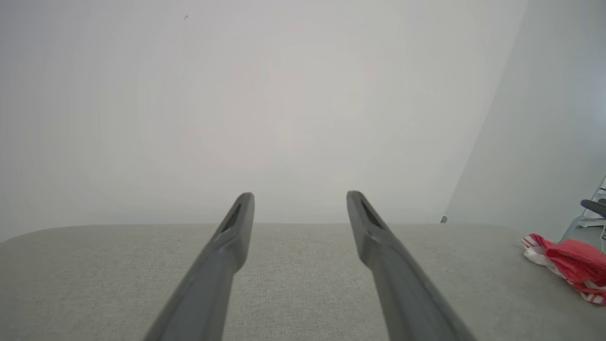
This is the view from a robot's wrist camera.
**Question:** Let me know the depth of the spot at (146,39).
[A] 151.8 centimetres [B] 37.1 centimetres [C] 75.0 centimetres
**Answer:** B

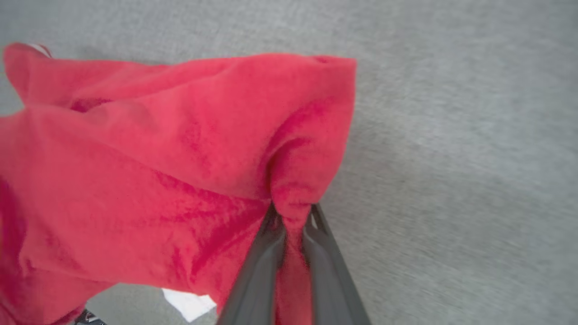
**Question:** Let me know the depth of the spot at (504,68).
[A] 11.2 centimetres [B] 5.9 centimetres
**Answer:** A

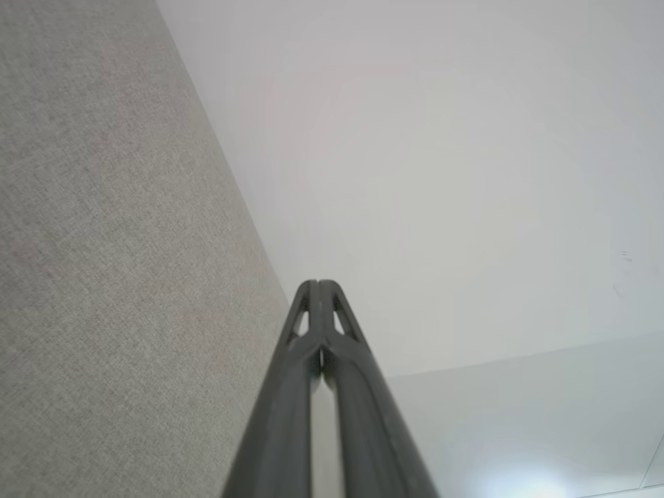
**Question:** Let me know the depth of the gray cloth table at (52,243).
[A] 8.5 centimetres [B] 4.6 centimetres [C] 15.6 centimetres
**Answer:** C

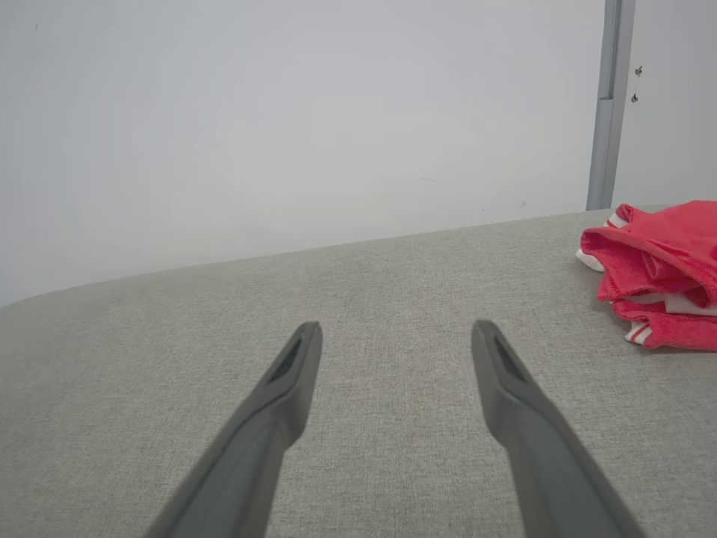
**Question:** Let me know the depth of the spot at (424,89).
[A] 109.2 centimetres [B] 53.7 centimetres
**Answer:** B

